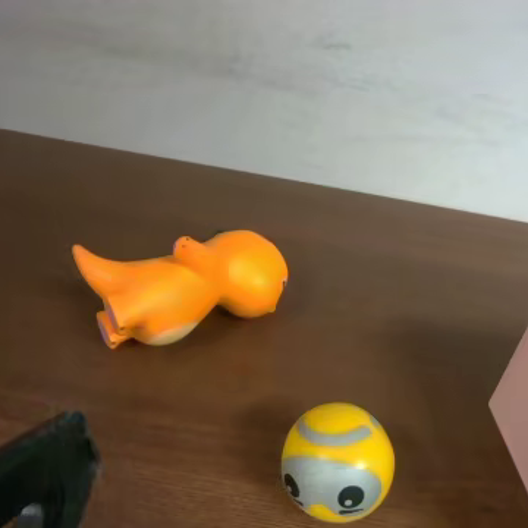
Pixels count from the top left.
Prompt: If I flick the orange toy located at x=162, y=292 sideways toward whichever left-or-right border of the image is closest, does it go left or right?
Response: Left

Prompt: To find the yellow ball toy located at x=338, y=461 in the image after spotting the orange toy located at x=162, y=292, should I look left or right?
Response: Right

